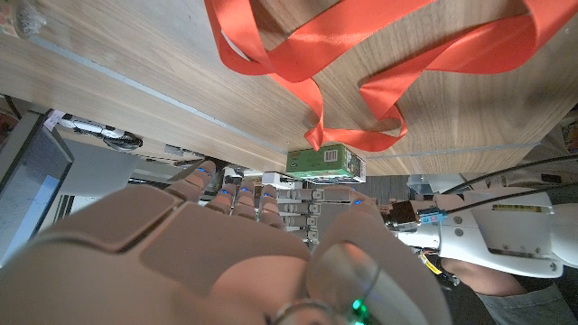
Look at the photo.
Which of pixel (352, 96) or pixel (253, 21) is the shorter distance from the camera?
pixel (253, 21)

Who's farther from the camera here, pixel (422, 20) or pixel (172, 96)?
pixel (172, 96)

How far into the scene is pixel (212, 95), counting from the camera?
approx. 0.293 metres

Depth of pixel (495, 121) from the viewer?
approx. 0.290 metres

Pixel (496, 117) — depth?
approx. 0.280 metres

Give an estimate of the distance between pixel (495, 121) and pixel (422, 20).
approx. 0.240 metres

